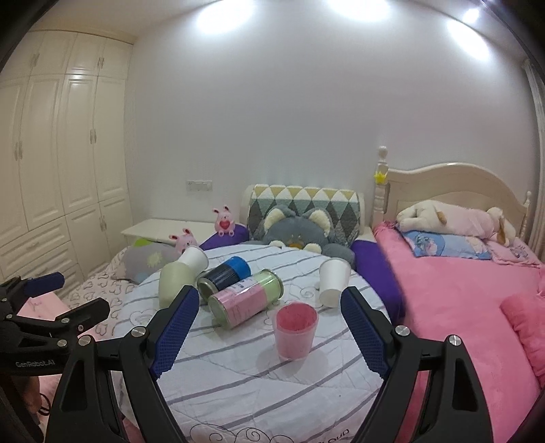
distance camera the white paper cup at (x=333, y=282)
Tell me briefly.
0.374 meters or so.
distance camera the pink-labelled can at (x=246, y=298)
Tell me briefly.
0.336 meters or so.
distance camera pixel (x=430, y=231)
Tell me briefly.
0.901 meters or so.
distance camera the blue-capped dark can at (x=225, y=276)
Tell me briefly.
0.398 meters or so.
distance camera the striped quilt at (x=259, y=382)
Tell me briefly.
0.231 meters or so.
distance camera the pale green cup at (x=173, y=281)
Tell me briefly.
0.357 meters or so.
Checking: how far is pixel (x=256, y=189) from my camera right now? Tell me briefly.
Depth: 1.299 meters.
